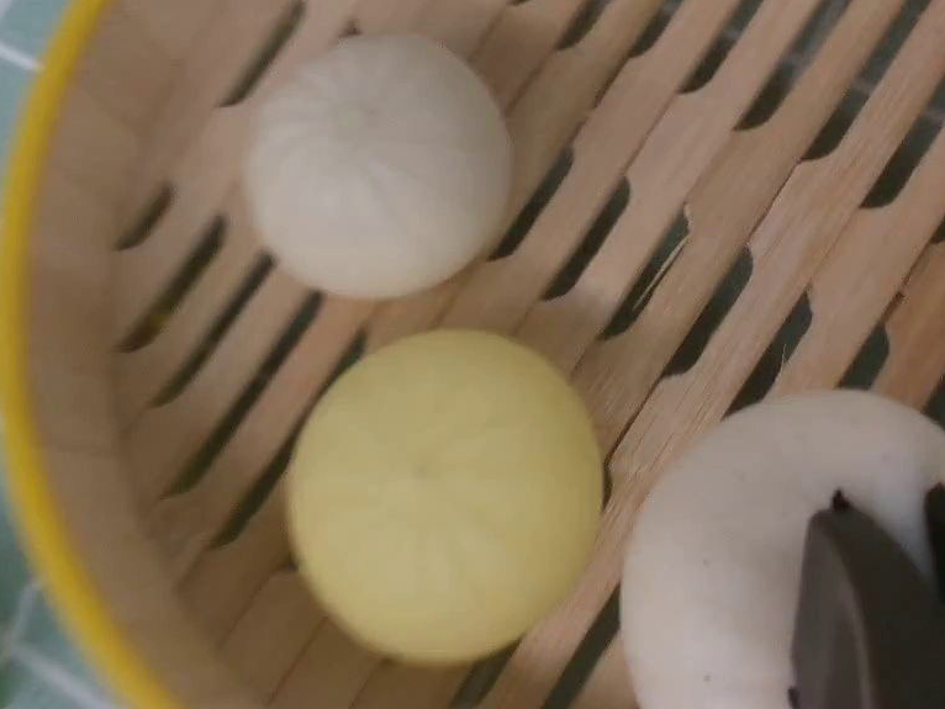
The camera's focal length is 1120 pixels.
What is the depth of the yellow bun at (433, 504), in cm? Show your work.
Actual size: about 6.4 cm
Edges: (322, 606), (567, 382)
Apparent size = sqrt((567 - 322)^2 + (606 - 382)^2) = 332 px
Distance = focal length * actual size / apparent size = 1120 * 6.4 / 332 = 21.6 cm
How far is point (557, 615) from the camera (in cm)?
22.6
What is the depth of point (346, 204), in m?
0.23
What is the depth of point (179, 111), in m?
0.27
